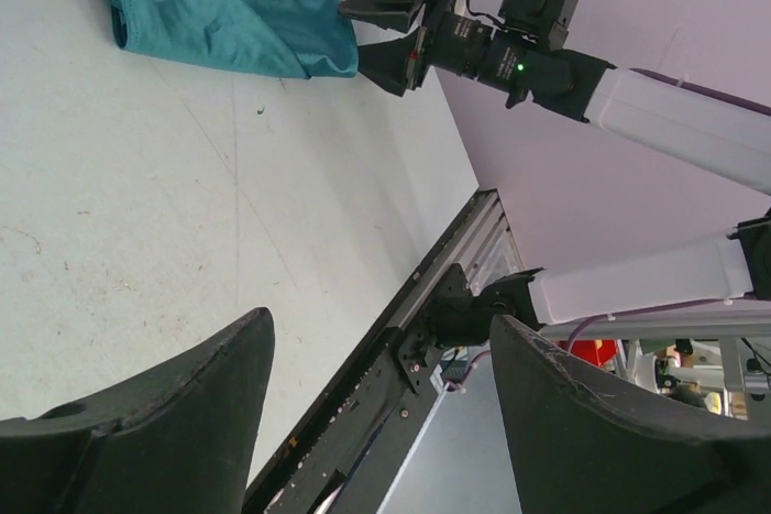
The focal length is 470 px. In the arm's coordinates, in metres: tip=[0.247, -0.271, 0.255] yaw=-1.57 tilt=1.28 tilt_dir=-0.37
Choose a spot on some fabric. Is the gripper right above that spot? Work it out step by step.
Fabric: at (267, 37)
Where the gripper would land: (81, 348)
Error right in the picture: about 0.102 m
Error up in the picture: about 0.275 m
Picture right, in the arm's axes = (cos(yaw), sin(yaw)) = (cos(-1.57), sin(-1.57)) = (0.001, -1.000)
Picture up, in the arm's axes = (-sin(yaw), cos(yaw)) = (1.000, 0.001)
Move = error right * picture right + error up * picture up = 0.102 * (0.001, -1.000) + 0.275 * (1.000, 0.001) = (0.275, -0.102) m
Goal = tip + move = (0.247, -0.271) + (0.275, -0.102) = (0.522, -0.373) m
Length of the move = sqrt(0.275^2 + (-0.102)^2) = 0.293 m
Lined up (within 0.02 m)? 0.293 >= 0.02, so no
